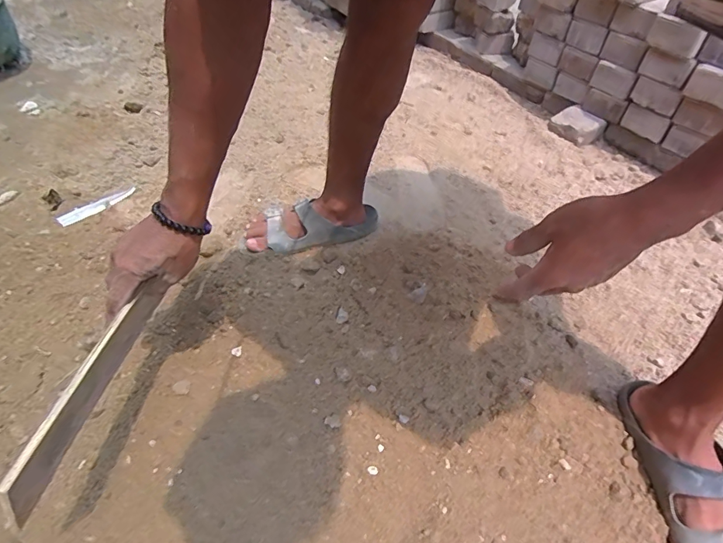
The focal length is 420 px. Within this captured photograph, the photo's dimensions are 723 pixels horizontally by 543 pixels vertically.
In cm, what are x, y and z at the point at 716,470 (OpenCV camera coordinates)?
(40.8, 22.8, 48.8)

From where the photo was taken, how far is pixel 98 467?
19.47 inches

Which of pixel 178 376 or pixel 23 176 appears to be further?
pixel 23 176

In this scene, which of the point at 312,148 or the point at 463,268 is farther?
the point at 312,148

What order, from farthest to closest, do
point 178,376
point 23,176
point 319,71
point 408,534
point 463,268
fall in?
point 319,71 > point 23,176 > point 463,268 > point 178,376 > point 408,534

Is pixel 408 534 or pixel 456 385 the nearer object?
pixel 408 534

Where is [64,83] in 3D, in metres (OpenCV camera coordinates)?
(-0.815, -0.513, 1.158)

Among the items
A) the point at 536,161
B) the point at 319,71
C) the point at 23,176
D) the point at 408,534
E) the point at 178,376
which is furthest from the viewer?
the point at 319,71

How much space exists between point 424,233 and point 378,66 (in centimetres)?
34.7

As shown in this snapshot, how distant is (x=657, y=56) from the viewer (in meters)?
0.915

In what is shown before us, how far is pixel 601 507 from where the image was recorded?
507mm

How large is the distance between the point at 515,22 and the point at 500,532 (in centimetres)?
131.7

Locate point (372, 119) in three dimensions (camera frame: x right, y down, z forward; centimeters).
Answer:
(1.6, -22.0, 61.2)

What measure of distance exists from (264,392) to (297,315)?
0.433 feet

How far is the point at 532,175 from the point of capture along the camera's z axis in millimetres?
970

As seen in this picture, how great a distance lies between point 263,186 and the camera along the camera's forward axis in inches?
35.04

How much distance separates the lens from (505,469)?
1.738 ft

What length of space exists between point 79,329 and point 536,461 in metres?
0.654

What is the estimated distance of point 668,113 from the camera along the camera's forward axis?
3.100 ft

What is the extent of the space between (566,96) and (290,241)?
878 mm

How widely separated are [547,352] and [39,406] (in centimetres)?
70.4

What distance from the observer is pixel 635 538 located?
0.487m

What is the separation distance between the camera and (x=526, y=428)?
56.0cm
